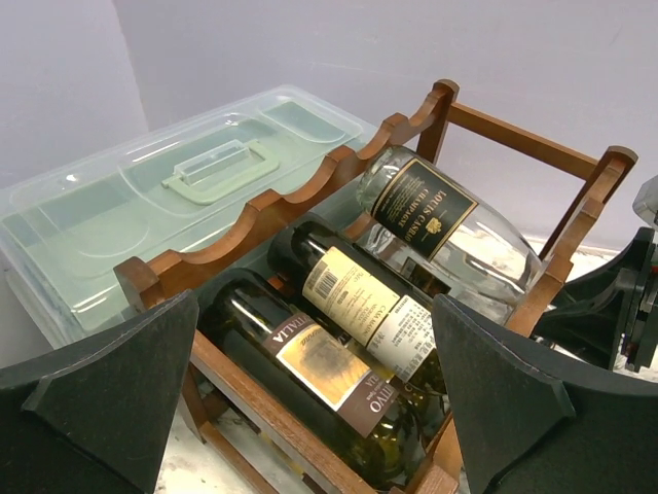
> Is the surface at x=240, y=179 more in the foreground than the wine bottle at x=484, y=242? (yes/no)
no
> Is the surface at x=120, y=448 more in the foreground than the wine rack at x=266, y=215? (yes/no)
yes
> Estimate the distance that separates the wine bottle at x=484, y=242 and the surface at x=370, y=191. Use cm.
~12.1 cm
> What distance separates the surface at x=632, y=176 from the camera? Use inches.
About 24.3 in from the camera.
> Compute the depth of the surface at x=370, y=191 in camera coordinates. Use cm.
40.9 cm or so.
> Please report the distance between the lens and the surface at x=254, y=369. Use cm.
I'd say 31.0 cm.
